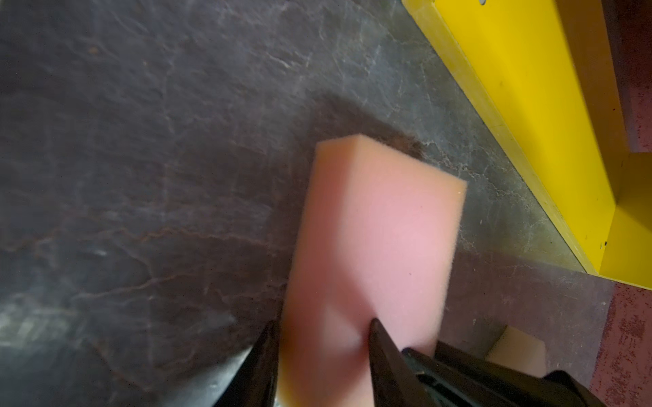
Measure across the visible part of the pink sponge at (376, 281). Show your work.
Real size ≈ 7.3 cm
Edge pixels: (292, 265), (445, 294)
Apparent size = √((445 - 292)² + (294 - 265)²) = 156 px
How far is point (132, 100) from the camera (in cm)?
6.9
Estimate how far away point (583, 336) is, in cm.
40.1
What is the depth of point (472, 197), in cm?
17.1
